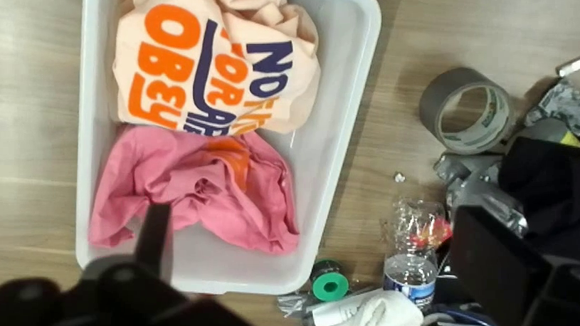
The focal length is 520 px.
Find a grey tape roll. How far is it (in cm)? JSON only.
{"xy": [467, 142], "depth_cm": 60.3}
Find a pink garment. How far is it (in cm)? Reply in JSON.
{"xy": [221, 177], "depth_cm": 59.4}
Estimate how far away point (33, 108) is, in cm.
61.0
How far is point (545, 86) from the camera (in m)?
0.604
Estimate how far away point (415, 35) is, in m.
0.575
